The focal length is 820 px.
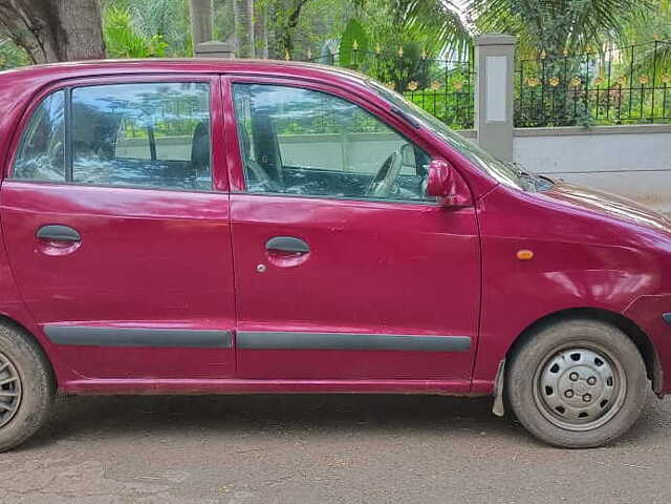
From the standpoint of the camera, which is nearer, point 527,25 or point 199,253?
point 199,253

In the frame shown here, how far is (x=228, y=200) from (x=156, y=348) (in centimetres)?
83

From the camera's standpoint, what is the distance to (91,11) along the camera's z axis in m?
8.00

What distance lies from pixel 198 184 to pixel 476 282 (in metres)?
1.46

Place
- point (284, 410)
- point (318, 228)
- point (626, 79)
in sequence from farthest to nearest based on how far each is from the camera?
point (626, 79), point (284, 410), point (318, 228)

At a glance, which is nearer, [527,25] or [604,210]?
[604,210]

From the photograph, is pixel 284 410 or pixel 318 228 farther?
pixel 284 410

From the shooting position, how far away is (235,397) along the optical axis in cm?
505

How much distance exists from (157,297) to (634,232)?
238cm

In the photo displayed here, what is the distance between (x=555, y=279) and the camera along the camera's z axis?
4.01m

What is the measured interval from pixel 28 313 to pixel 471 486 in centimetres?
231

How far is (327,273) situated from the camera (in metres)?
4.00

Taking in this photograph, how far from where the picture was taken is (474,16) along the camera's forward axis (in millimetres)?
13812

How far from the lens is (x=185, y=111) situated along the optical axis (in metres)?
4.18

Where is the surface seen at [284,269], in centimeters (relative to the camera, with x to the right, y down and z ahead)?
(-25, 8, 400)

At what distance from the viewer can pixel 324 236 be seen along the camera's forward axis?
13.1ft

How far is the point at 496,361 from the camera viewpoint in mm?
4109

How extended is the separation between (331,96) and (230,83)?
0.52 meters

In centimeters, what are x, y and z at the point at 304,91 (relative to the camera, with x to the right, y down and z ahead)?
(-16, -81, 417)

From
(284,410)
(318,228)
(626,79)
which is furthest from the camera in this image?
(626,79)

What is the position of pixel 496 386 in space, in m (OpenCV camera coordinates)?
(0.81, 0.68, 4.14)

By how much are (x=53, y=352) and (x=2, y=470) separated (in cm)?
62

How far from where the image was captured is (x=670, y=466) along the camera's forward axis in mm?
3971
